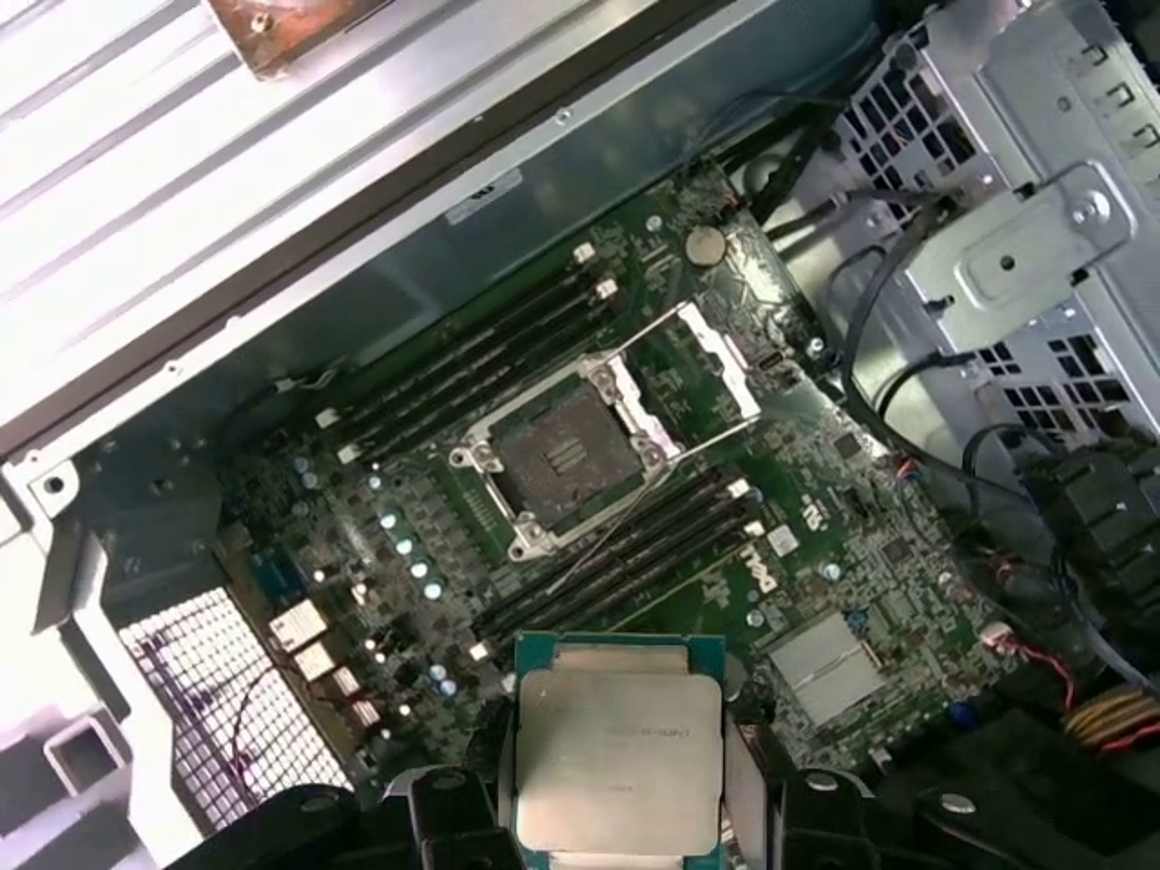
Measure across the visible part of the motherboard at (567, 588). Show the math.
Physical span ~ 29.8 cm
Endpoints: (327, 734), (849, 418)
Span in the image = sqrt((849 - 327)**2 + (734 - 418)**2) = 610 px
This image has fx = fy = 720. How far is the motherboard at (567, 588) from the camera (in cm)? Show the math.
Depth = focal length * physical span / span in the image = 720 * 29.8 / 610 = 35.2 cm
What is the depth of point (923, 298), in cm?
28.0
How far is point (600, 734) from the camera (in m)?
0.150
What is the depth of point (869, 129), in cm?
34.3
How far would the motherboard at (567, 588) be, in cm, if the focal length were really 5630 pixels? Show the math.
Depth = focal length * physical span / span in the image = 5630 * 29.8 / 610 = 275.0 cm
